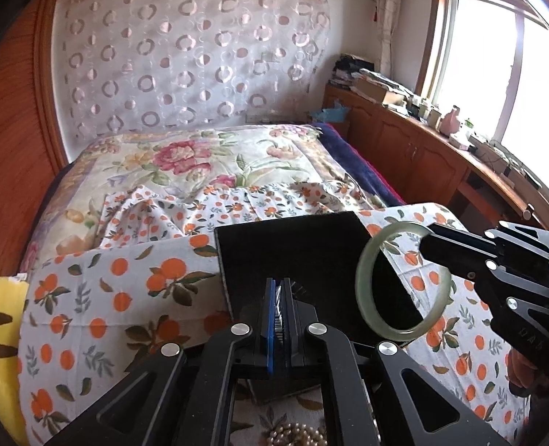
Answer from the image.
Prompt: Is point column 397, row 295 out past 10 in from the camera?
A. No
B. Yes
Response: A

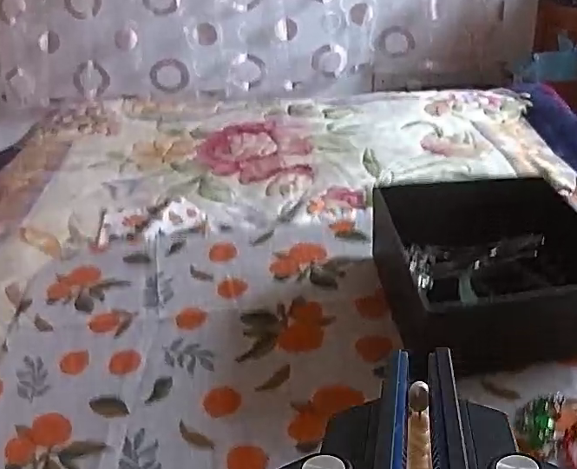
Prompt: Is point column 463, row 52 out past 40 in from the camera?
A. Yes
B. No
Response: A

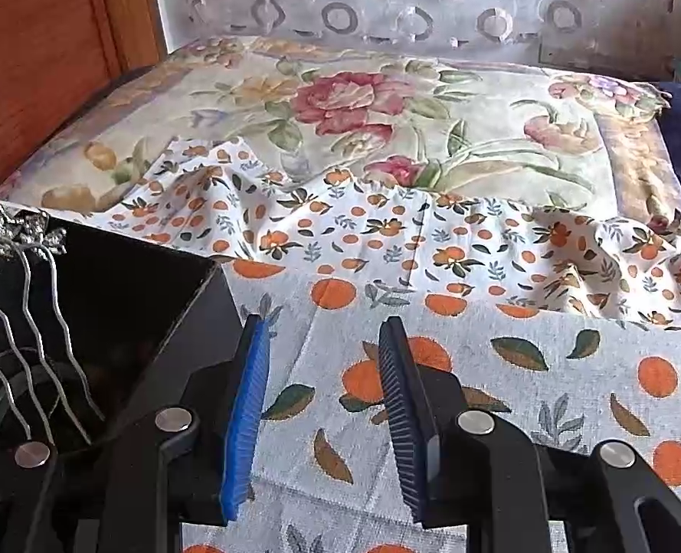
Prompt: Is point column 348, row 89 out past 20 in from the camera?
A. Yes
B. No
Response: A

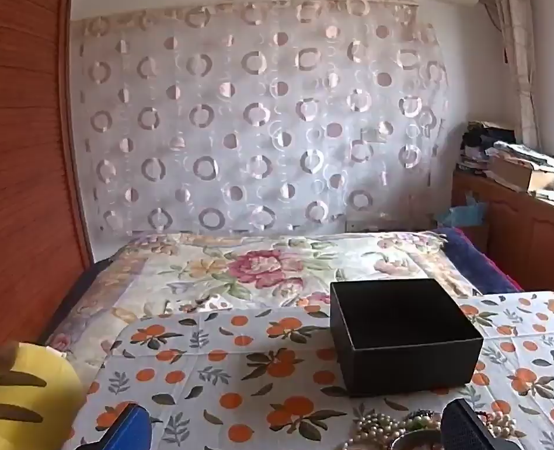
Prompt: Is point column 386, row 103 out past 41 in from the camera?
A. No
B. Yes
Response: B

